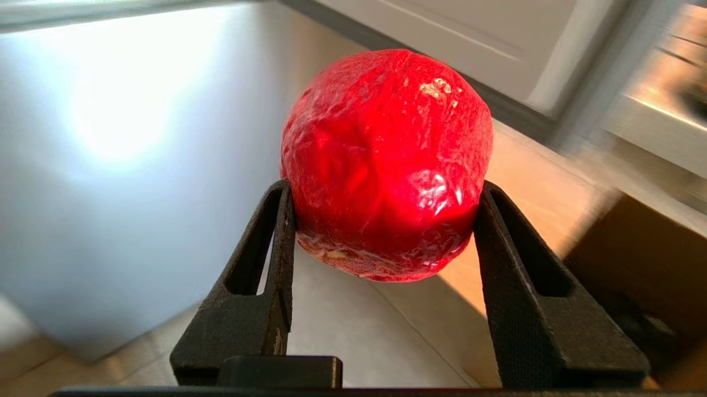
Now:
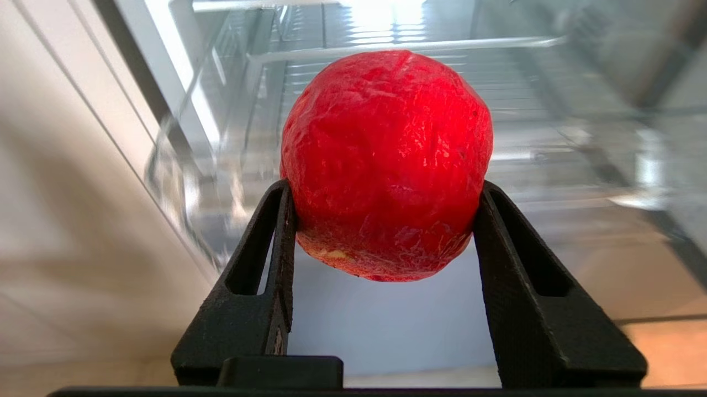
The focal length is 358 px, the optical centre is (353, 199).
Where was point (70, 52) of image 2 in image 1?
out of view
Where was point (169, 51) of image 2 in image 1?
out of view
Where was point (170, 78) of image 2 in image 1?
out of view
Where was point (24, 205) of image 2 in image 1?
out of view
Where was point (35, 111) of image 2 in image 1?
out of view
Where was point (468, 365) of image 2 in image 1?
[368, 321]
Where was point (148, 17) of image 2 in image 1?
out of view
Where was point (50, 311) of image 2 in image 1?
out of view
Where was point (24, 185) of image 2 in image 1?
out of view
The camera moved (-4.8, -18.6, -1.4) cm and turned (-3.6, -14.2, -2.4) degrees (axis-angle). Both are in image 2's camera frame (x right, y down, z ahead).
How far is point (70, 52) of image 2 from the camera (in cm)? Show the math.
Match in image 1: out of view, so can't triangulate
Depth ≈ 36.9 cm
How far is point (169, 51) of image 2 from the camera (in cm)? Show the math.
Match in image 1: out of view, so can't triangulate
Depth ≈ 36.3 cm
